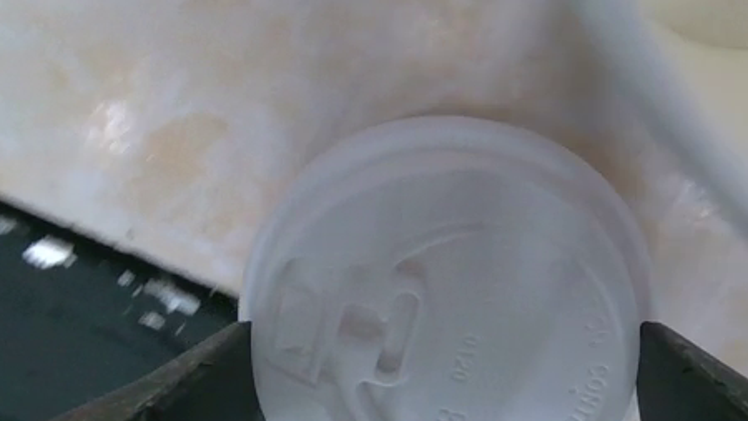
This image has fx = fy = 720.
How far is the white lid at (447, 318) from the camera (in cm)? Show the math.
Actual span ≈ 7.9 cm
Opposite edges: (245, 280), (635, 354)
Apparent span = √((635 − 245)² + (354 − 280)²) = 397 px
Distance = focal length × actual span ÷ apparent span = 720 × 7.9 ÷ 397 = 14.3 cm
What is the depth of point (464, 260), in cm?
13.6
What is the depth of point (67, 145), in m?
0.168
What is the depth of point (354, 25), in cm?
15.4
